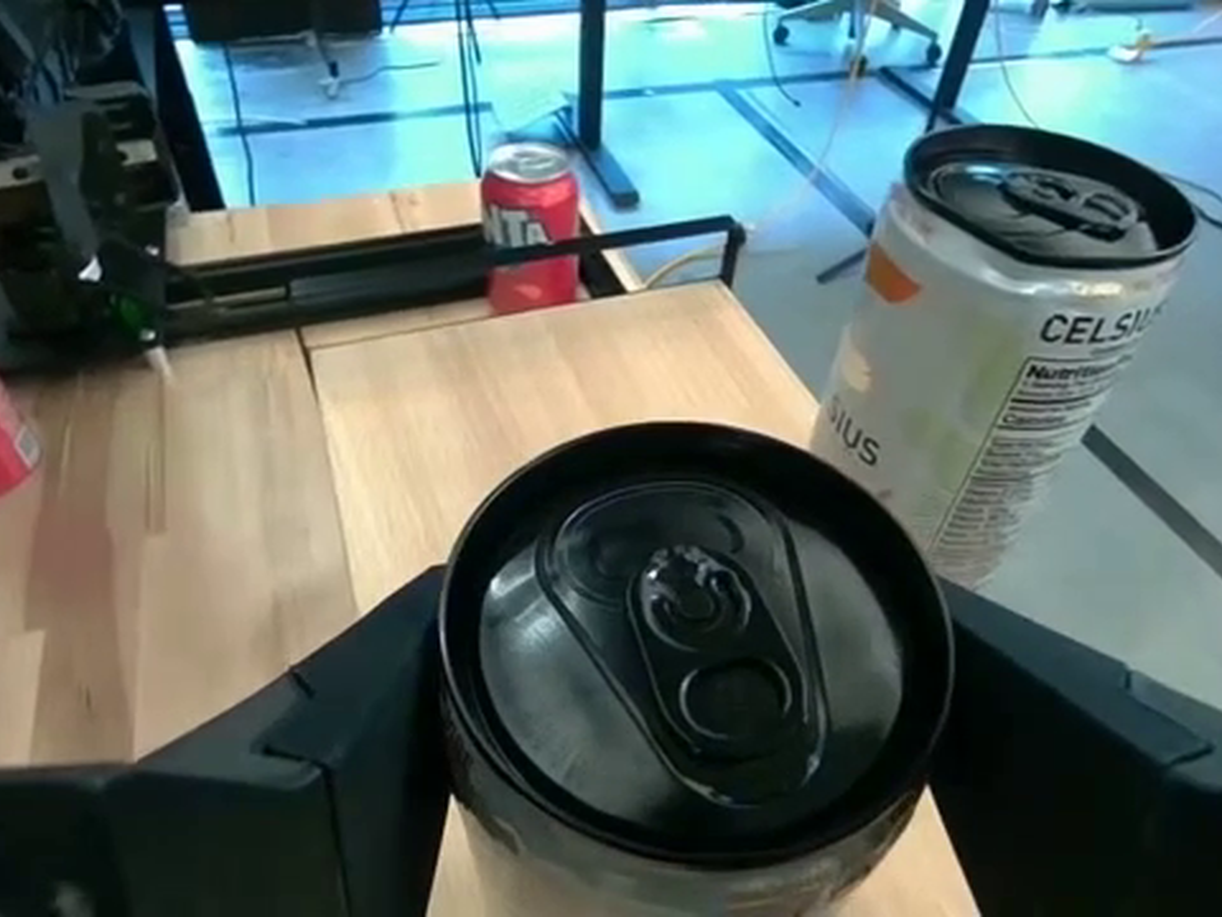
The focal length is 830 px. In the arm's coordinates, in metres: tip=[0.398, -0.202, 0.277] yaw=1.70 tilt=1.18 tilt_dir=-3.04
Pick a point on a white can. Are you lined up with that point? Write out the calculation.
White can: at (1032, 233)
Spot straight below the gripper: (701, 597)
Gap right in the picture: about 0.064 m
Gap up in the picture: about 0.071 m
Picture right, in the arm's axes = (cos(yaw), sin(yaw)) = (cos(1.70), sin(1.70)) = (-0.129, 0.992)
Picture up, in the arm's axes = (-sin(yaw), cos(yaw)) = (-0.992, -0.129)
Move = gap right * picture right + gap up * picture up = 0.064 * (-0.129, 0.992) + 0.071 * (-0.992, -0.129) = (-0.079, 0.054) m
New position = tip + move = (0.398, -0.202) + (-0.079, 0.054) = (0.319, -0.148) m
Length of the move = sqrt((-0.079)^2 + 0.054^2) = 0.096 m
Lined up (within 0.02 m)? 0.096 >= 0.02, so no
